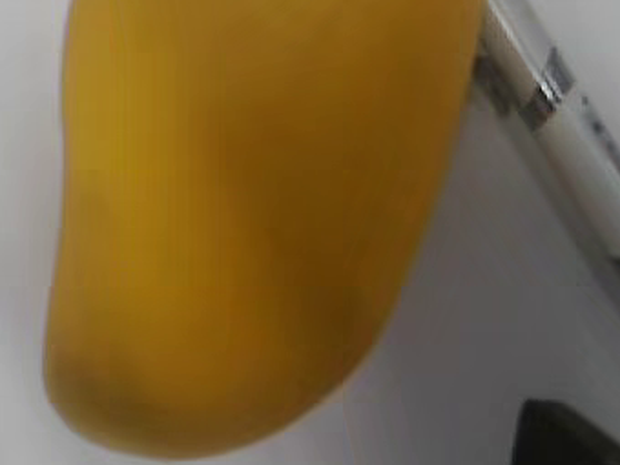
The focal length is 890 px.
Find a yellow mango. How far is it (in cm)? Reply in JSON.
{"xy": [276, 11], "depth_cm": 12.5}
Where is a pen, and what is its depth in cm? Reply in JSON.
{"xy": [524, 73], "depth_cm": 16.7}
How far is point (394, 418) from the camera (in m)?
0.190
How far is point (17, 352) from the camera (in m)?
0.194
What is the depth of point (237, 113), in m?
0.126
